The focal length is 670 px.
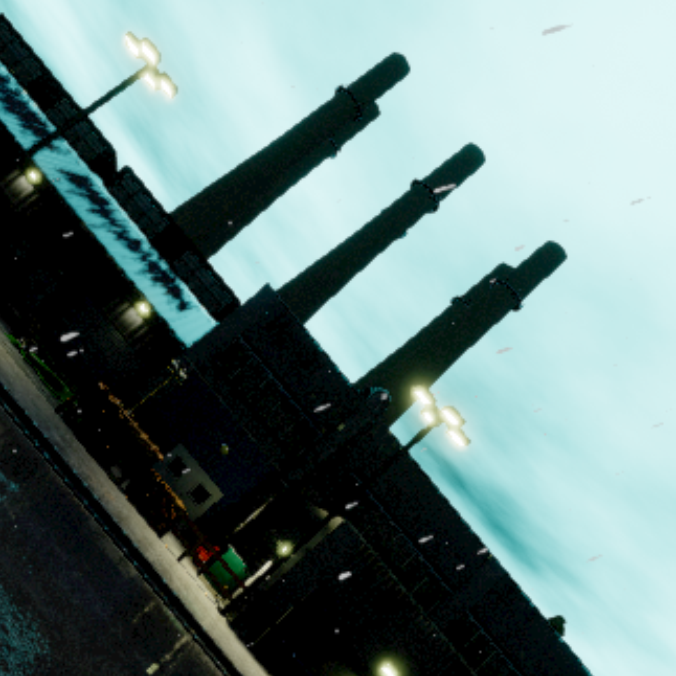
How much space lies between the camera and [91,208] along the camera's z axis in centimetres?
3220

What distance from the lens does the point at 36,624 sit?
25.6ft

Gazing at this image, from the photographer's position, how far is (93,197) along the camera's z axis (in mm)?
33702

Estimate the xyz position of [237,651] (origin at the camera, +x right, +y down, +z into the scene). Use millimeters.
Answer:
(-2912, 8837, 18392)

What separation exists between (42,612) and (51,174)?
2685 centimetres

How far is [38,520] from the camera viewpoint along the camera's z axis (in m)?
11.1

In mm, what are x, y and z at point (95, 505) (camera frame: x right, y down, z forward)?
(-6079, 4165, 15832)

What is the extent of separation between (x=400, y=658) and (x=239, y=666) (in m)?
6.97

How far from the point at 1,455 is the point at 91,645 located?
4.71 metres

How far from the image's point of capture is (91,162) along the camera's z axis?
3915 cm

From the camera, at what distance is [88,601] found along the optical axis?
1038 cm

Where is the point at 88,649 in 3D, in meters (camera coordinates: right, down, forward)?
(-3.49, 4.35, 8.81)

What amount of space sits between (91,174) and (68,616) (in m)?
32.6

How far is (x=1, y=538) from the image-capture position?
8797mm

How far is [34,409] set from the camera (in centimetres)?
1741

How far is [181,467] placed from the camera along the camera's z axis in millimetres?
28607
